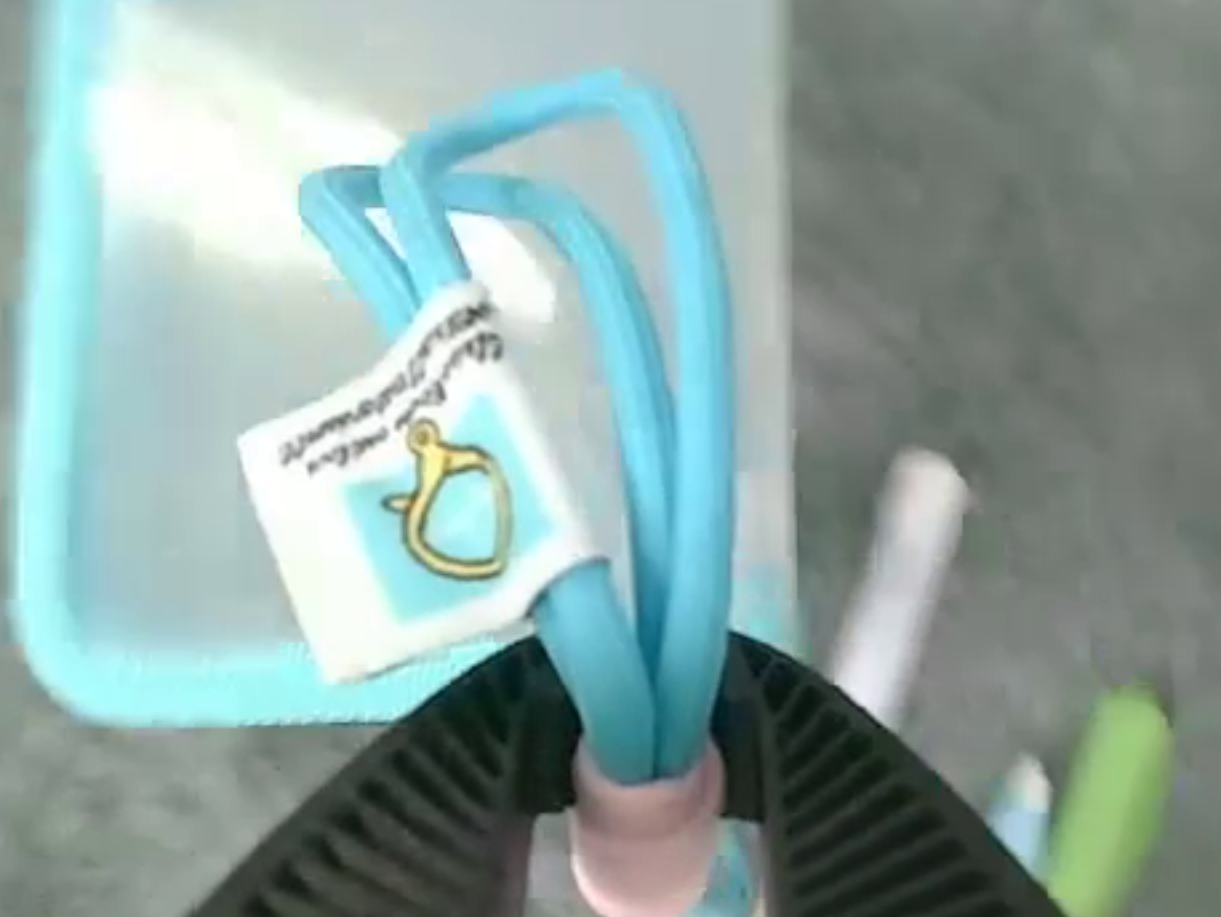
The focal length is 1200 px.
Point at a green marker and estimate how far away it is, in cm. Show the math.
Location: (1107, 830)
Opposite edges: (1063, 794), (1160, 823)
Span in pixels = √((1160 − 1063)² + (823 − 794)²) = 101 px
True span ≈ 1.8 cm
Depth = focal length × true span / span in pixels = 1200 × 1.8 / 101 = 21.4 cm
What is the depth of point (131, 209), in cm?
22.4
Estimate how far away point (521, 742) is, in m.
0.112
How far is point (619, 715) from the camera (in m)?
0.111
